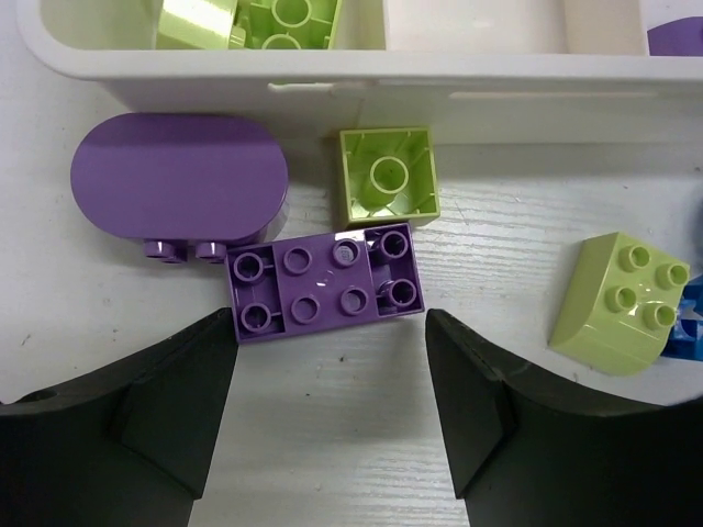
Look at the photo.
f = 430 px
To help someone find the lime-green sloped brick seen at x=615, y=302, should I tell them to look left of the hollow lime-green brick seen at x=386, y=176 in the image?
Answer:
no
Counting sideways only, which of the hollow lime-green brick seen at x=386, y=176 or the lime-green sloped brick seen at x=615, y=302 sits farther from the right side of the frame?
Answer:
the hollow lime-green brick
If you slide a sheet of paper up over the printed photo from its bottom edge, which of the hollow lime-green brick seen at x=386, y=176 or the lime-green sloped brick seen at x=615, y=302 gets hidden first?
Answer:
the lime-green sloped brick
